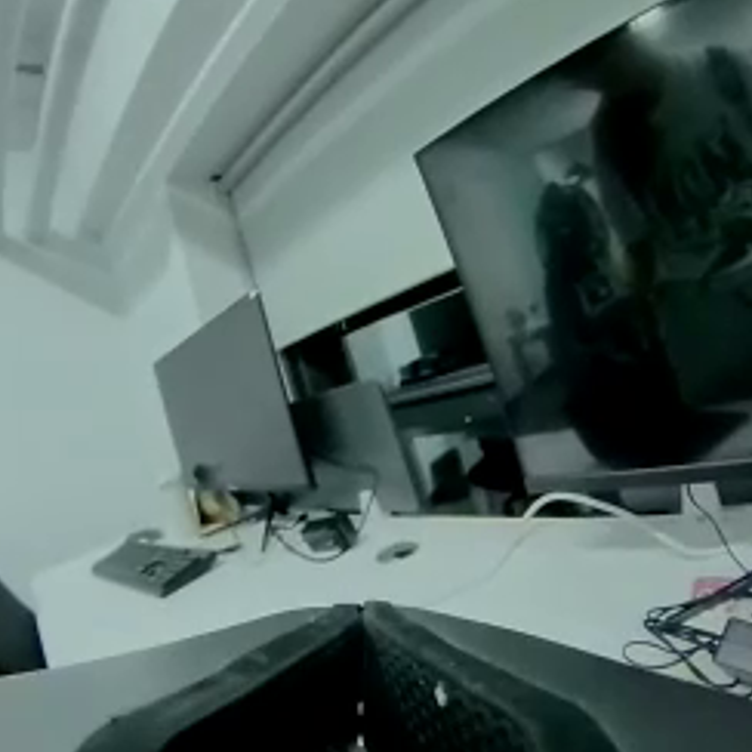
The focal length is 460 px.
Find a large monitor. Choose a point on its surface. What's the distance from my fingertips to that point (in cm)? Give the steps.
Where the fingertips would meet: pixel (325, 600), depth ≈ 10.7 cm
Large monitor: pixel (226, 399), depth ≈ 92.7 cm
Forward = object depth − fingertip depth = 92.7 − 10.7 = 82.0 cm
Right of the fingertips ≈ -25.3 cm
Down from the fingertips ≈ -1.8 cm
Straight-line distance = √(forward² + right² + down²) = √(82.0² + (-25.3)² + (-1.8)²) = 85.8 cm
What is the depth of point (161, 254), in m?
1.447
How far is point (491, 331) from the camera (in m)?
0.431
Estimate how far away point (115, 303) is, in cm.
190.3
